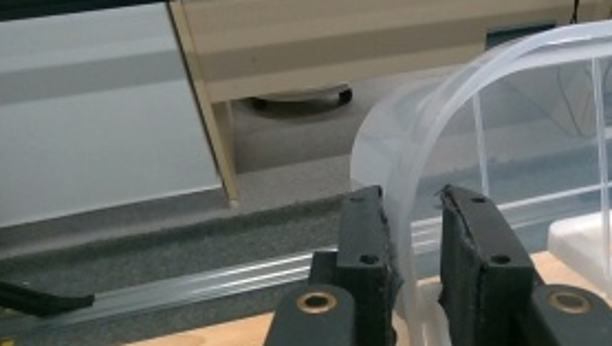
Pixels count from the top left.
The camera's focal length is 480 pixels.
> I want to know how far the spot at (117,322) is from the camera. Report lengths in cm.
115.4 centimetres.
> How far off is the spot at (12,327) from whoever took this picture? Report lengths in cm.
118.0 centimetres.
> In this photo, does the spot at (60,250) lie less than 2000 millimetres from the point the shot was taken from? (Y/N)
Y.
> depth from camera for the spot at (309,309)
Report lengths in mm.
72 millimetres.
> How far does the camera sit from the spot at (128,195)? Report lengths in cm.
139.3 centimetres.
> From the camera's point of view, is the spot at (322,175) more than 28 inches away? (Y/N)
Y.
